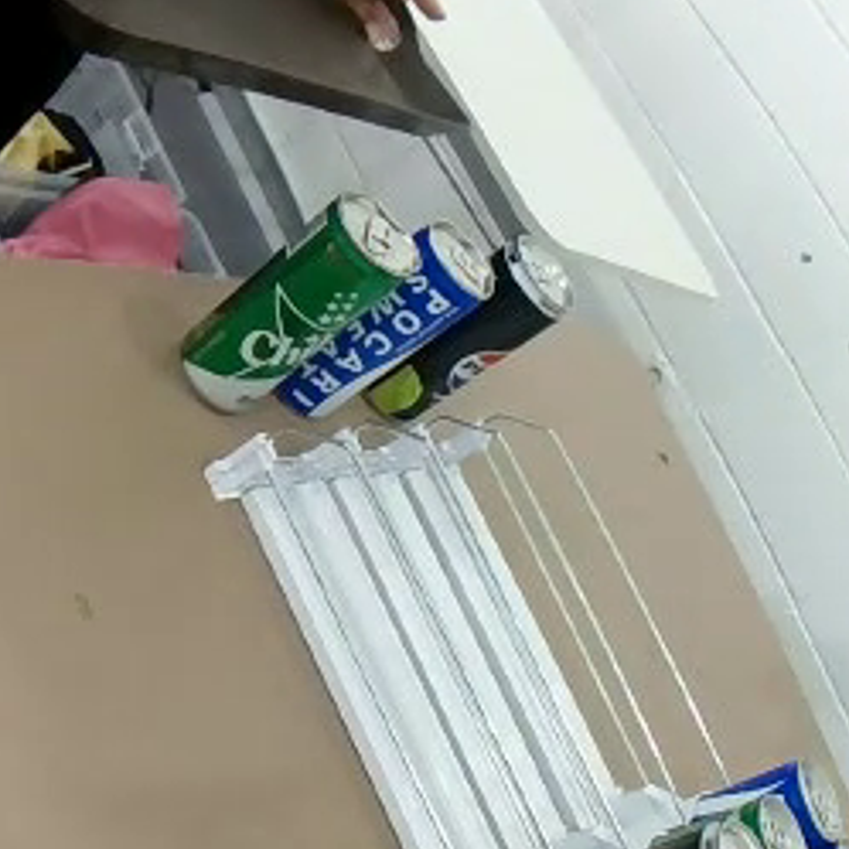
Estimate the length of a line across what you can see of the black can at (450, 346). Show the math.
Physical size ≈ 14.3 cm
Endpoints: (376, 407), (557, 262)
Size in the image = √((557 - 376)² + (407 - 262)²) = 232 px
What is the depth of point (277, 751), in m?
0.56
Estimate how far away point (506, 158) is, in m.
1.22
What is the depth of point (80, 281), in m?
0.61
